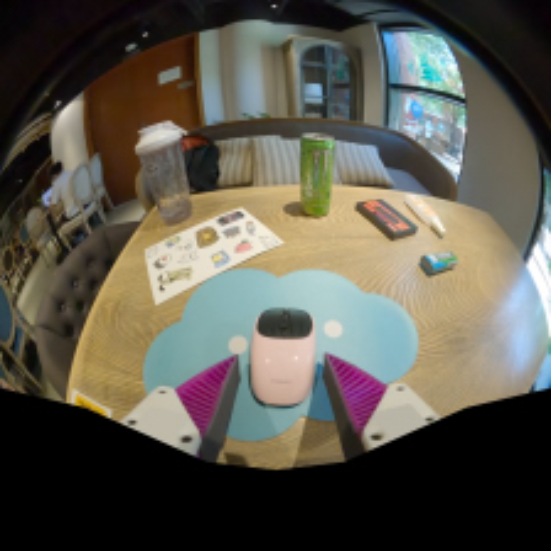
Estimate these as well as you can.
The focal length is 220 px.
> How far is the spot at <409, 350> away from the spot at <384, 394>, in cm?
14.8 centimeters.
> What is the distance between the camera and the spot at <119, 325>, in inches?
9.4 inches.
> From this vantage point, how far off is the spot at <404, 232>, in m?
0.336 meters.
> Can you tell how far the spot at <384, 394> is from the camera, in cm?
8.6 centimeters.
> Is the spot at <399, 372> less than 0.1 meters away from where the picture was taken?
No.
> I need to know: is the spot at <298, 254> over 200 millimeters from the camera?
Yes.
